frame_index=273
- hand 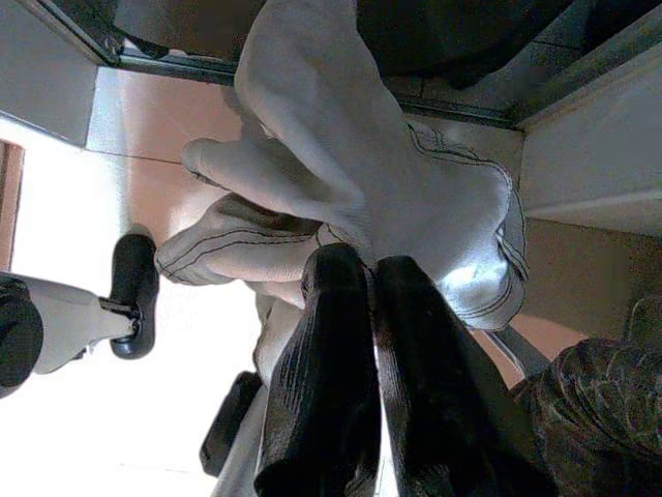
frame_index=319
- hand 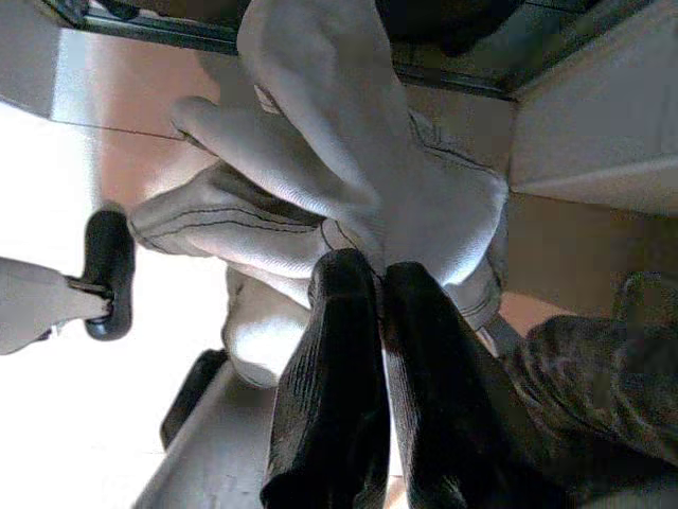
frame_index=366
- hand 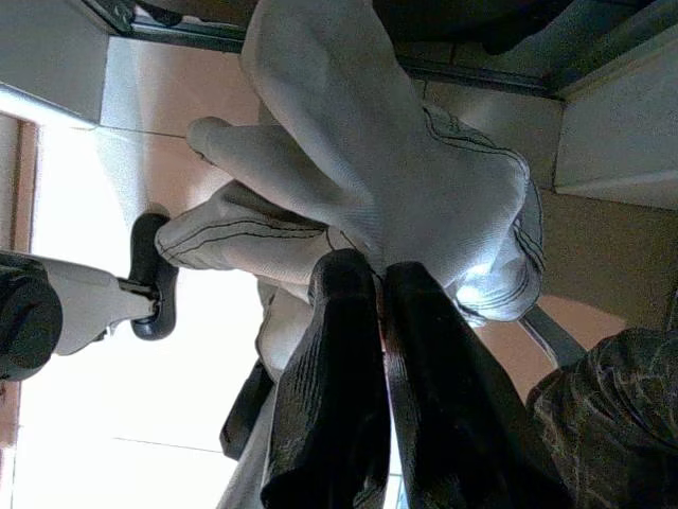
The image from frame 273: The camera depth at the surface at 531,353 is 35.8 centimetres.
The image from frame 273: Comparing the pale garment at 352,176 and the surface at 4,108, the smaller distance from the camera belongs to the pale garment at 352,176.
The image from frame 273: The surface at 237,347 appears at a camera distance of 66.1 centimetres.
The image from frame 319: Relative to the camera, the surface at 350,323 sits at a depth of 7.0 centimetres.
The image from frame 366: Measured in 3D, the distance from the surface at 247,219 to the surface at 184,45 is 58.6 centimetres.
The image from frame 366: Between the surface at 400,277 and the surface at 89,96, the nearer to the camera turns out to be the surface at 400,277.
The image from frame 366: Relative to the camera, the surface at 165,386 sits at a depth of 68.2 centimetres.
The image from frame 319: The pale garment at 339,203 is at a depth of 12.1 centimetres.
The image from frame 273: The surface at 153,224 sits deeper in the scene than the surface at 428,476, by 58.8 centimetres.
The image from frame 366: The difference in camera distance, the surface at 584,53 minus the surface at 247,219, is 42.8 centimetres.
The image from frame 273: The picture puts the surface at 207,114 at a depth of 64.7 centimetres.
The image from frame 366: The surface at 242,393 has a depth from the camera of 34.1 centimetres.
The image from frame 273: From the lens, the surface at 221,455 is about 31.0 centimetres away.
